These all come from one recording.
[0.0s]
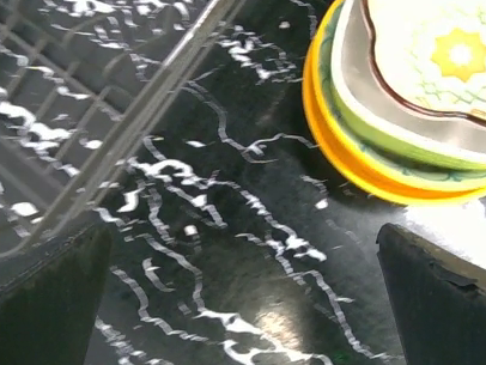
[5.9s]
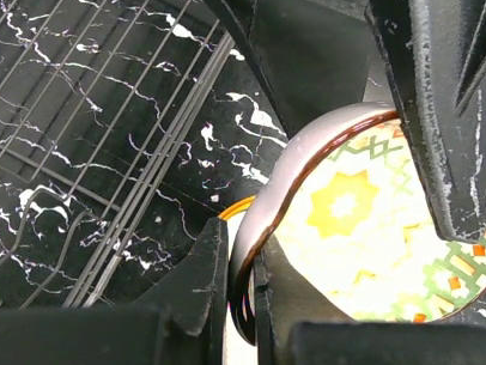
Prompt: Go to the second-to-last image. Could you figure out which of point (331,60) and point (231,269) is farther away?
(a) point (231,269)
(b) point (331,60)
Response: (a)

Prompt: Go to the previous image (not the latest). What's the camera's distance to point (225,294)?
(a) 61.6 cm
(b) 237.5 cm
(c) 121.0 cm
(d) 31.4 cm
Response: (d)

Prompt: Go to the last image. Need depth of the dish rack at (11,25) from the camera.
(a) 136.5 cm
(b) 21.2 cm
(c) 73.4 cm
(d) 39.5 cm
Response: (d)

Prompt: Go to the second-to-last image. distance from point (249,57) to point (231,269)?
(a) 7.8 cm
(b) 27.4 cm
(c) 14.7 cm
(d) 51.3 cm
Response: (c)

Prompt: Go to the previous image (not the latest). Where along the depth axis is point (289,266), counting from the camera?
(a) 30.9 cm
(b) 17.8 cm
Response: (a)

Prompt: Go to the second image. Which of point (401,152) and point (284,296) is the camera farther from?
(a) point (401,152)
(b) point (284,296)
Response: (a)

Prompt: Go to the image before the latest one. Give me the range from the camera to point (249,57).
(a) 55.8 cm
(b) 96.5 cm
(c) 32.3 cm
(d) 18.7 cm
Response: (c)

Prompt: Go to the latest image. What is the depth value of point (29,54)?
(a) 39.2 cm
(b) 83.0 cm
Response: (a)

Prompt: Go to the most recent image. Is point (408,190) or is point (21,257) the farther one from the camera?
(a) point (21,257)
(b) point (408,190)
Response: (a)

